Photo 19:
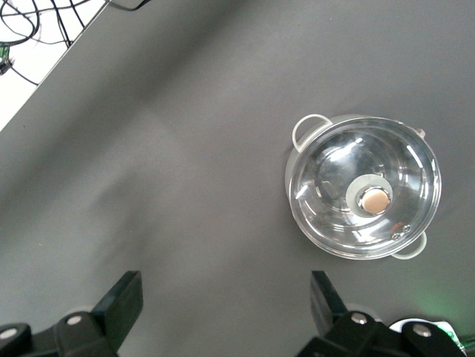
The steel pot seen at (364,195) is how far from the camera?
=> Roughly 412 millimetres
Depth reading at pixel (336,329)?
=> Roughly 99 millimetres
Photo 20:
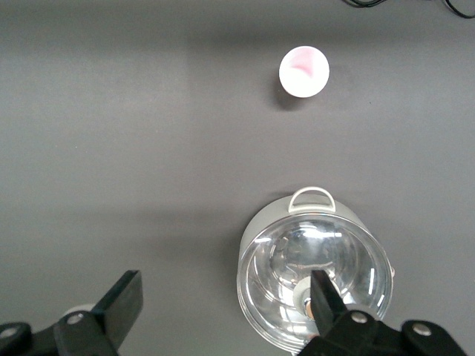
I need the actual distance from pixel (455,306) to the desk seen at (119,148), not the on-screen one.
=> Roughly 747 millimetres
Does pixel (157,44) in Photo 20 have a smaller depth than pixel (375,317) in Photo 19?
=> Yes
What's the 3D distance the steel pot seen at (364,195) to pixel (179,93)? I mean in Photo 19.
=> Roughly 414 millimetres
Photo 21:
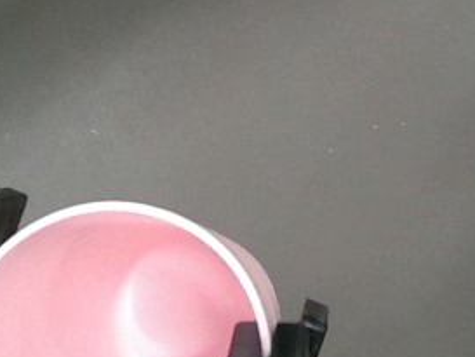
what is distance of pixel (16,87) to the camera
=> Roughly 616 millimetres
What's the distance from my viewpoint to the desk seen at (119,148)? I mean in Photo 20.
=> Roughly 571 millimetres
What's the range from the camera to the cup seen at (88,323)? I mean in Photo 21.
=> Roughly 205 millimetres
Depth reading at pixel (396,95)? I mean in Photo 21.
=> Roughly 546 millimetres
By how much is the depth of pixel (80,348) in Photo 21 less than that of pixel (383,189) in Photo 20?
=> 346 millimetres
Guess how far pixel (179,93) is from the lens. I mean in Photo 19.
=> Roughly 601 millimetres
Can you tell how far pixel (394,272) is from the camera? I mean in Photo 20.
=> Roughly 573 millimetres
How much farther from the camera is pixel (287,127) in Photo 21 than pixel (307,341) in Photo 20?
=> 119 millimetres
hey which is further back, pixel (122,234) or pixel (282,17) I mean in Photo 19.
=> Pixel (122,234)
